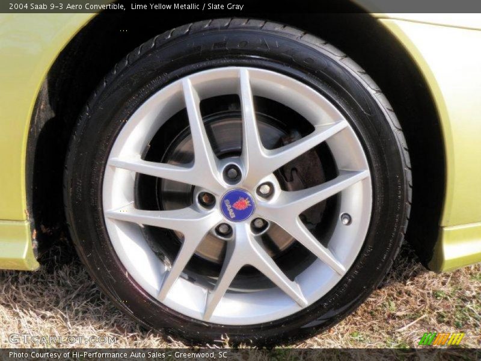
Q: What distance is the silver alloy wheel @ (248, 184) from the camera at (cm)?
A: Depth: 114.6 centimetres.
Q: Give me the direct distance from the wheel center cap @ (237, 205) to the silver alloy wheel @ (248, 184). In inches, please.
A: They're about 1.8 inches apart.
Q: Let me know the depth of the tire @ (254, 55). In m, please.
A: The camera is 1.114 metres from the tire @ (254, 55).
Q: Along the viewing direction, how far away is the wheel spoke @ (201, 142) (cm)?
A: It's roughly 112.6 centimetres from the lens.
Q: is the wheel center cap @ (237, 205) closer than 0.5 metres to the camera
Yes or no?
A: No
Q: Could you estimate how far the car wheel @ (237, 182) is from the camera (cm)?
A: It's roughly 115.6 centimetres from the lens.
